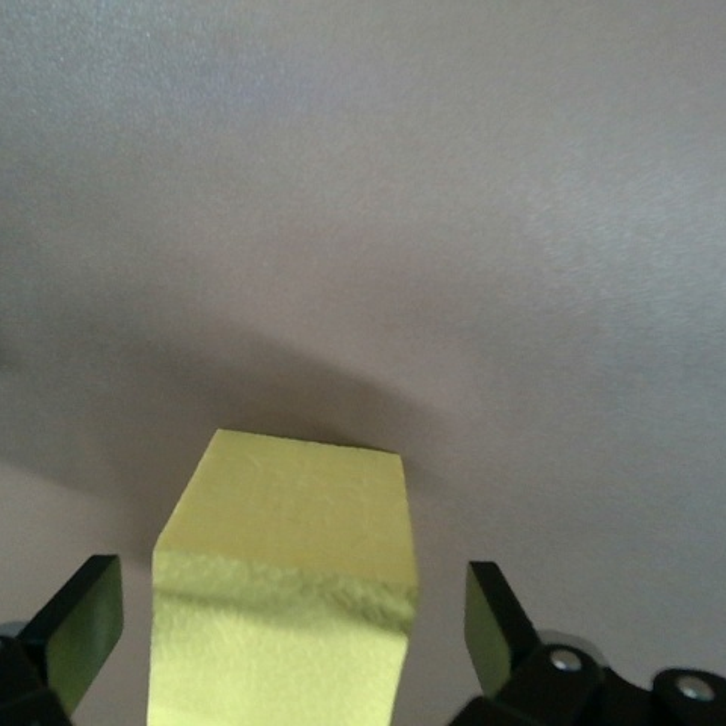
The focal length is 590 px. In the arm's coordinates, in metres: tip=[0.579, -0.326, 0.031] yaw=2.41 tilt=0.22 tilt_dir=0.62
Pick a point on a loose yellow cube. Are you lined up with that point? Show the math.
Loose yellow cube: pixel (289, 515)
Going straight down, the gripper lands at: (294, 591)
Gap right in the image ≈ 0.001 m
Gap up in the image ≈ 0.029 m
Image right, in the arm's axes = (cos(yaw), sin(yaw)) = (cos(2.41), sin(2.41)) = (-0.744, 0.668)
Image up, in the arm's axes = (-sin(yaw), cos(yaw)) = (-0.668, -0.744)
Move = gap right × image right + gap up × image up = 0.001 × (-0.744, 0.668) + 0.029 × (-0.668, -0.744) = (-0.020, -0.021) m
New position = tip + move = (0.579, -0.326) + (-0.020, -0.021) = (0.559, -0.347) m
Distance to move = √((-0.020)² + (-0.021)²) = 0.029 m
Lined up (within 0.02 m)? 0.029 ≥ 0.02, so no
